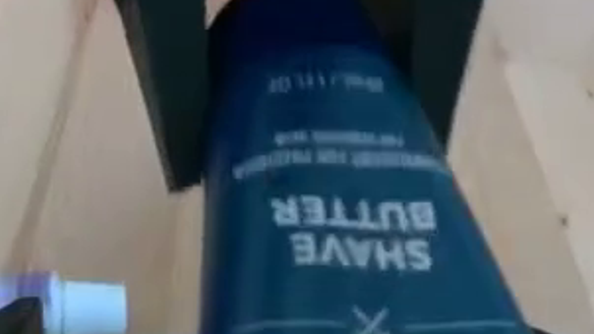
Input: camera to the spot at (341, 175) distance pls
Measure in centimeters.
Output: 7.2
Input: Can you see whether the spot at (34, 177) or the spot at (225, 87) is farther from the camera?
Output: spot at (34, 177)
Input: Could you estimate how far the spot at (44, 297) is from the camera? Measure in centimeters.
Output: 16.2
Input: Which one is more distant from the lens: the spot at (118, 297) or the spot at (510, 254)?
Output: spot at (510, 254)
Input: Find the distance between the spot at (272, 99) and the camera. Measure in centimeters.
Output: 8.4
